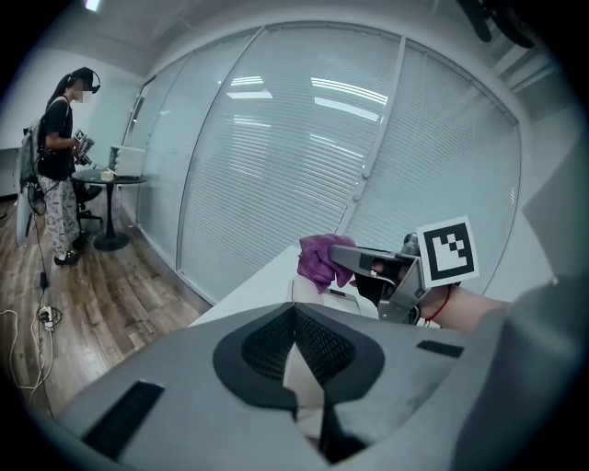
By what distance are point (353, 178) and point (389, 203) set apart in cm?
20.2

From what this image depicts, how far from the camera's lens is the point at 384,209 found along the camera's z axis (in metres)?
0.56

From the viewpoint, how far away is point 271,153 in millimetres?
654

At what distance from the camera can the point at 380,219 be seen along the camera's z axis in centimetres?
57.6

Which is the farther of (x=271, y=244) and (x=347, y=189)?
(x=271, y=244)

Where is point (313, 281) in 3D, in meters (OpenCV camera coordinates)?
(0.033, 0.083, 0.236)

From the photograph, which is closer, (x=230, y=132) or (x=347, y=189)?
(x=347, y=189)

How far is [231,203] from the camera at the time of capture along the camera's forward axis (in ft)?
2.52

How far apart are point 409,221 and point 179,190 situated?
1504mm

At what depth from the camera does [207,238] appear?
87.4 cm

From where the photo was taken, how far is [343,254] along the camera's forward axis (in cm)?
19.3

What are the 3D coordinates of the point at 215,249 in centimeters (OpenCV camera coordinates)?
(-53.1, 10.3, 86.5)

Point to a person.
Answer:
(54, 166)

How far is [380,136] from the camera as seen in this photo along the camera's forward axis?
494mm

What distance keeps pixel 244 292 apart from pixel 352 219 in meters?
0.53

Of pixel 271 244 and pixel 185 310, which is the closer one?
pixel 271 244

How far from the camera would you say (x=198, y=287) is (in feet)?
3.33

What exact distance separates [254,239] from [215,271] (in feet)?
1.44

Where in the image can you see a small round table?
(114, 181)
